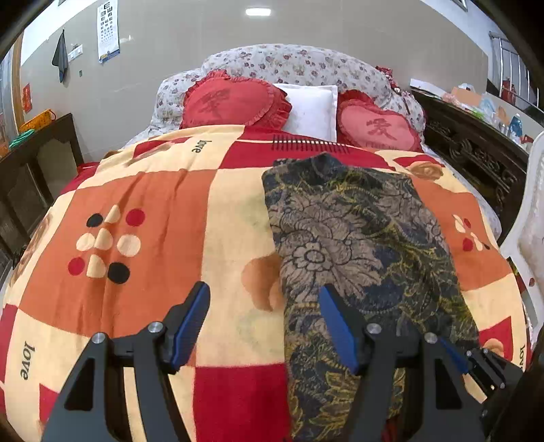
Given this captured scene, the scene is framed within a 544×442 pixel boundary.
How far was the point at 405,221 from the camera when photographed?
0.198m

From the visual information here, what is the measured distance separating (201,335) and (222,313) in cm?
3.0

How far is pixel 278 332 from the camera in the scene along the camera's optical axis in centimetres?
17.1

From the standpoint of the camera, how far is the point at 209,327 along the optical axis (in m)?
0.173

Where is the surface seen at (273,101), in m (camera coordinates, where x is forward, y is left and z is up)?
(0.573, -0.032, 0.418)

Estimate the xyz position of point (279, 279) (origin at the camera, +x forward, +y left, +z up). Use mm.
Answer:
(205, -16, -48)

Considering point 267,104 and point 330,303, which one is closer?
point 330,303

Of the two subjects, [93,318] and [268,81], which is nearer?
[93,318]

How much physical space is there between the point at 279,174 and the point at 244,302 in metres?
0.150

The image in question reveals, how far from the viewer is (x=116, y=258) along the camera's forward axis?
0.702 ft

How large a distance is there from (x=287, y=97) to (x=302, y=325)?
2.420 ft

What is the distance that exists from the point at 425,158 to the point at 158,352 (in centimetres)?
66.2

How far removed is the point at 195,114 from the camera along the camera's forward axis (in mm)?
629

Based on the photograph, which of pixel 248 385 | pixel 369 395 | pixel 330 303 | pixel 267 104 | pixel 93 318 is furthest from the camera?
pixel 267 104

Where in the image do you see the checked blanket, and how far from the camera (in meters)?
[135, 190], 0.276 meters

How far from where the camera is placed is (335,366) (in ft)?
0.383

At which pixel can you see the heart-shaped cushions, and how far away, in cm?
(235, 99), 58.4 cm

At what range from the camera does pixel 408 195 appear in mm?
219

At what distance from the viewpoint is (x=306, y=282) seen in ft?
0.551
